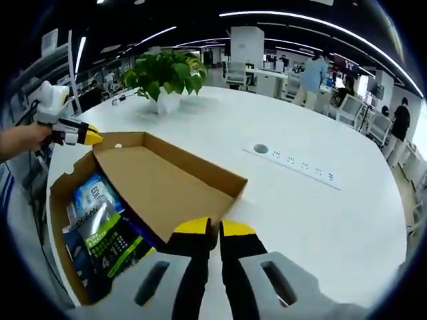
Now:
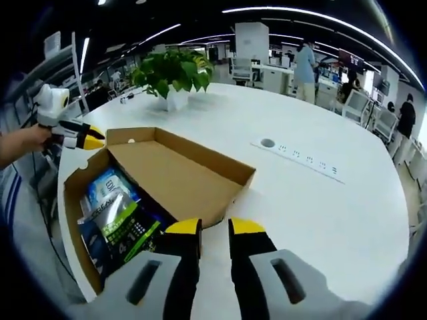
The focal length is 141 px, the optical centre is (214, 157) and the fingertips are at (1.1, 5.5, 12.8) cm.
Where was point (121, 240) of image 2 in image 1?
[104, 254]
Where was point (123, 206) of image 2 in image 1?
[106, 216]
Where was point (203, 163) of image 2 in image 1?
[191, 171]
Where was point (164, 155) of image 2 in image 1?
[151, 161]
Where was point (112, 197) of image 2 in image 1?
[96, 205]
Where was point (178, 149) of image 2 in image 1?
[166, 156]
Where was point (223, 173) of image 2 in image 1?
[213, 183]
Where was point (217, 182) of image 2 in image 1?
[206, 192]
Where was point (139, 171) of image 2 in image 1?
[123, 180]
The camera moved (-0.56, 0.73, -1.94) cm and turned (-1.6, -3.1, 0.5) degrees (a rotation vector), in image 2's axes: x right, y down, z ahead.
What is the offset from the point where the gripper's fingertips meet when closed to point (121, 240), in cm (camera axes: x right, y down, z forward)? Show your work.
In image 1: (104, 254)
Lens distortion: too large to triangulate
Estimated depth ≈ 12.8 cm
Right of the camera ≈ -11.9 cm
Down from the camera ≈ 10.7 cm
From the fingertips = (right, down, depth) - fingertips = (-11.9, 10.7, 12.8) - (1.1, 5.5, 12.8) = (-13.0, 5.2, 0.0) cm
Between the fingers? no
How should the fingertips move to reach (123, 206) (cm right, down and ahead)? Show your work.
In image 1: (106, 216)
Lens distortion: too large to triangulate
Estimated depth ≈ 17.5 cm
Right of the camera ≈ -14.1 cm
Down from the camera ≈ 7.5 cm
From the fingertips = (right, down, depth) - fingertips = (-14.1, 7.5, 17.5) - (1.1, 5.5, 12.8) = (-15.2, 2.0, 4.7) cm
Between the fingers? no
